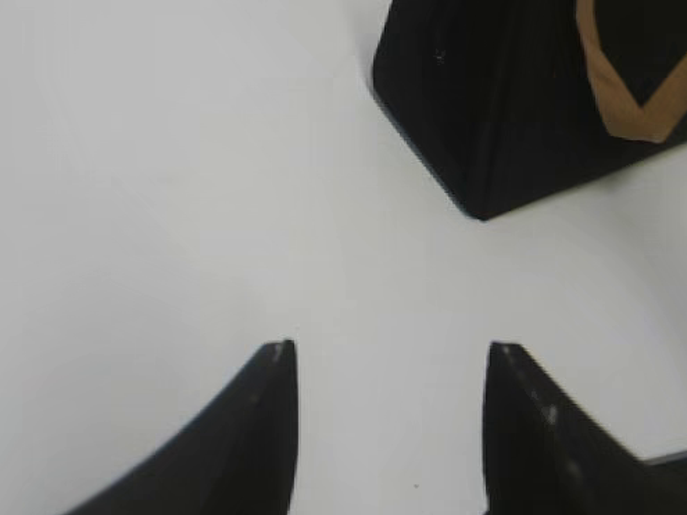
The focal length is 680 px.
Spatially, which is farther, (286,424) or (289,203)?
(289,203)

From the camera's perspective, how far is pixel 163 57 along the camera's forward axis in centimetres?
51.6

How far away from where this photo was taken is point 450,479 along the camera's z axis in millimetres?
347

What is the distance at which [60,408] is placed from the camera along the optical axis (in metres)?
0.357

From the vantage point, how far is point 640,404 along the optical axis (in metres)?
0.377

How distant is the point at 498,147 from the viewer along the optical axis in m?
0.401

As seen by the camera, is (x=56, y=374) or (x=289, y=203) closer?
(x=56, y=374)

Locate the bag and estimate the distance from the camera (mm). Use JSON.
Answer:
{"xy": [529, 52], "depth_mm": 360}

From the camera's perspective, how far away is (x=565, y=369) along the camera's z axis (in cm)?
38.5

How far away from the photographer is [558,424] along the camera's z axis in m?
0.090

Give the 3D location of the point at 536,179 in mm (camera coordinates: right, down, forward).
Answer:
(125, -50, 433)

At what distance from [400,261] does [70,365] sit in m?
0.192

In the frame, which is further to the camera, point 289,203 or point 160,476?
point 289,203

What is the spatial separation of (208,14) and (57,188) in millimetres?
203

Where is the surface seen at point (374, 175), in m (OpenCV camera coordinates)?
(0.021, -0.056, 0.461)

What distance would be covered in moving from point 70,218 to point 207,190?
0.270ft

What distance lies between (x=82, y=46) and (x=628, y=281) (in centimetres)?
42.3

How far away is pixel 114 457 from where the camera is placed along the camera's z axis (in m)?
0.345
